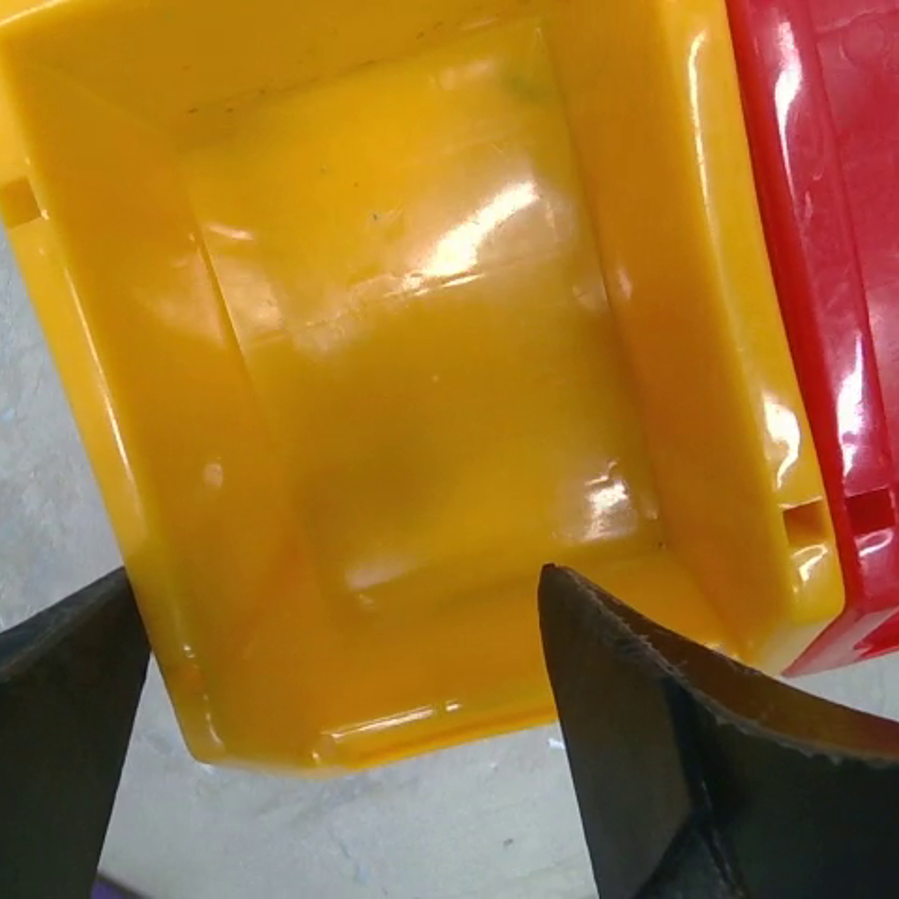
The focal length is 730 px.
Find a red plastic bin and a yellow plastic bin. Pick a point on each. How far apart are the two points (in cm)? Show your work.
Red plastic bin: at (854, 85), depth ≈ 17.5 cm
Yellow plastic bin: at (401, 291), depth ≈ 19.4 cm
Difference across the image ≈ 11.9 cm
Depth difference = 19.4 - 17.5 = 1.9 cm
Total distance = √(difference across the image² + depth difference²) = √(11.9² + 1.9²) = 12.1 cm
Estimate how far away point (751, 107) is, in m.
0.11
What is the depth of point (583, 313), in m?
0.19
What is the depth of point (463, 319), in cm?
19.5
